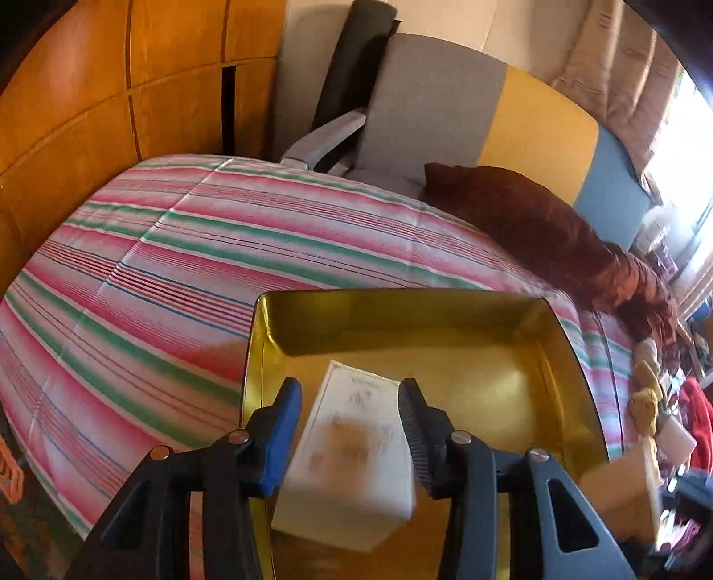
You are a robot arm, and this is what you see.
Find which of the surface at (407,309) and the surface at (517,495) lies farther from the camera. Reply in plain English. Of the two, the surface at (407,309) and the surface at (517,495), the farther is the surface at (407,309).
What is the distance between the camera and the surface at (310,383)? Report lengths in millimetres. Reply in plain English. The surface at (310,383) lies at roughly 199 millimetres from the camera.
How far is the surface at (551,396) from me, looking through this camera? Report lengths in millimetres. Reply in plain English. From the lens, the surface at (551,396) is about 212 millimetres away.
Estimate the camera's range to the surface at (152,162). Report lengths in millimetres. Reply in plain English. The surface at (152,162) appears at a camera distance of 367 millimetres.
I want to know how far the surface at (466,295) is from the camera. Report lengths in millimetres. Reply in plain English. The camera is separated from the surface at (466,295) by 210 millimetres.
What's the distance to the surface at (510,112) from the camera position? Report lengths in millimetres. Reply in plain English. From the viewpoint of this photo, the surface at (510,112) is 552 millimetres away.
